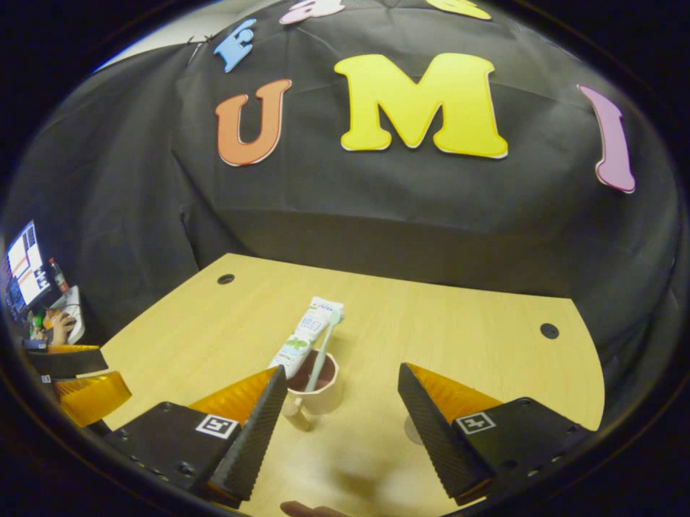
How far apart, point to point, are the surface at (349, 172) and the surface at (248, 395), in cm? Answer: 52.7 centimetres
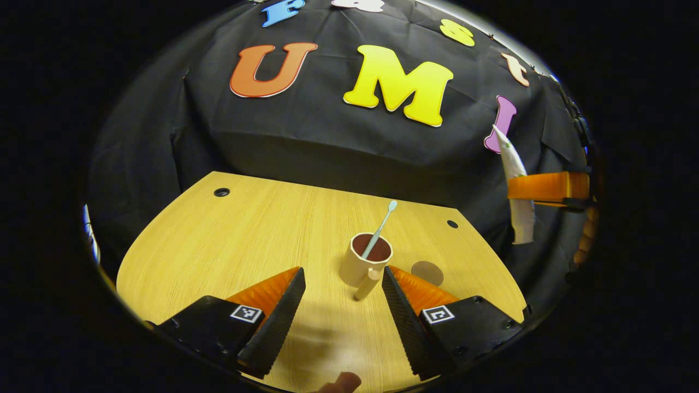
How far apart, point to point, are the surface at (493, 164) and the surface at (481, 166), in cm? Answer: 7.4 centimetres
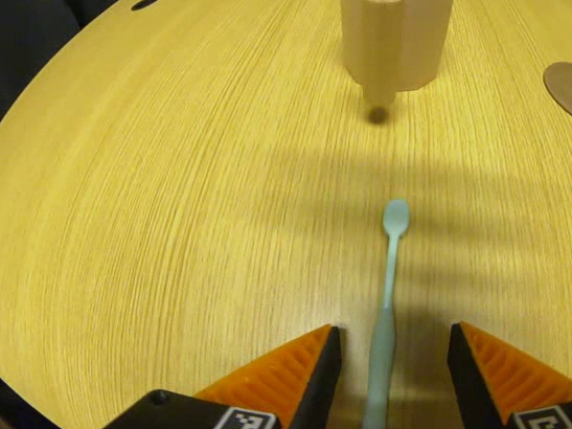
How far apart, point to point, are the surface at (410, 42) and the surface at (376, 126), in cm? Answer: 6.7 centimetres
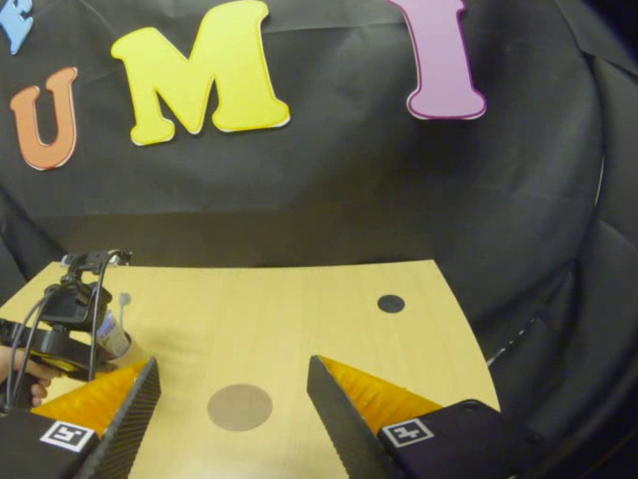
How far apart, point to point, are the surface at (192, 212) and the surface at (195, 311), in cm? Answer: 24.6 centimetres
